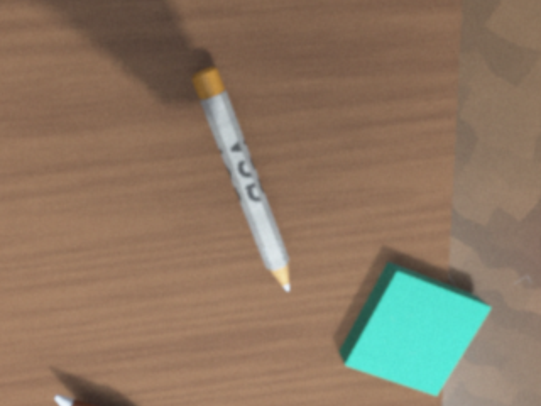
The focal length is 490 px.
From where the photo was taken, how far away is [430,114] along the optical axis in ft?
0.622

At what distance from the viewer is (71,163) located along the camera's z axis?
0.171 m

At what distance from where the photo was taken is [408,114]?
18.8 centimetres

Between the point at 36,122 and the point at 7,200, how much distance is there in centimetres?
3.1

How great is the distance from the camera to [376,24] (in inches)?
6.92

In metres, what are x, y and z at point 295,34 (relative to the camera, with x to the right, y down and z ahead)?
(0.008, -0.059, 0.172)

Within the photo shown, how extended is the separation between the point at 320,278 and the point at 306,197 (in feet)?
0.116

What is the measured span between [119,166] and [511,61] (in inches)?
5.92

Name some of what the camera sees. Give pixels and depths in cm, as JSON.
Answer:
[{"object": "pencil", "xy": [242, 171], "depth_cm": 17.4}, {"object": "tile", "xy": [413, 329], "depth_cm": 20.7}]

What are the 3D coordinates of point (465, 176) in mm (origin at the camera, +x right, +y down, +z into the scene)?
(77, -11, 203)

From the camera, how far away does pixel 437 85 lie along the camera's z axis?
18.7cm

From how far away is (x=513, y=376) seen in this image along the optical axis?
9.38 inches

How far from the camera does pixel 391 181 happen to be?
0.195 metres

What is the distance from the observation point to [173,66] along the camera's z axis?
6.59 inches
